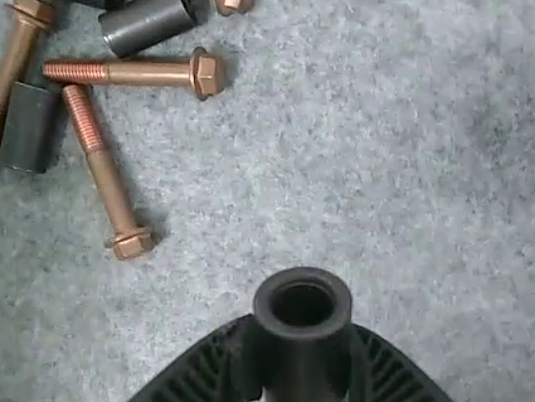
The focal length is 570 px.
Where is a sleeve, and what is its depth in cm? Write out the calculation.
Position in the image: (304, 401)
Edge pixels: (255, 357), (352, 349)
Apparent span = √((352 − 255)² + (357 − 349)²) = 97 px
True span ≈ 2.0 cm
Distance from the camera = focal length × true span ÷ apparent span = 570 × 2.0 ÷ 97 = 11.8 cm
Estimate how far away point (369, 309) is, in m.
0.241
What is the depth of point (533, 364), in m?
0.240
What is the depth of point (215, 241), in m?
0.243
